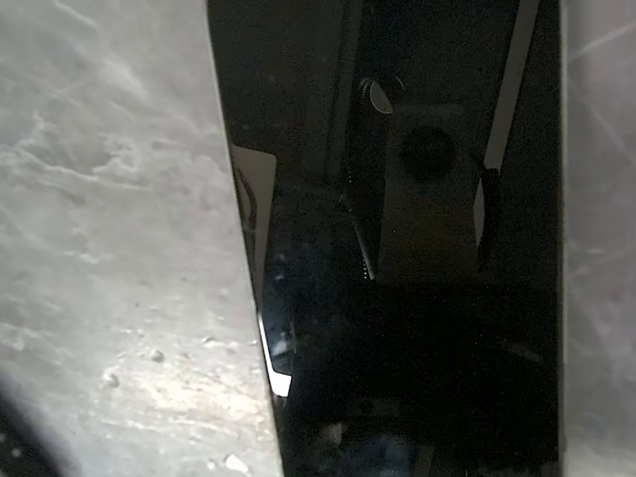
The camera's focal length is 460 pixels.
depth to the spot at pixel <16, 150>: 4.9 in
sensor-to-spot at pixel <70, 7> distance: 4.6 in
camera depth of the spot at pixel <536, 98>: 3.4 in
depth to the spot at pixel <536, 27>: 3.4 in
the spot at pixel <529, 217> range from camera: 3.6 in
sensor-to-spot at pixel <238, 346> distance: 4.7 in
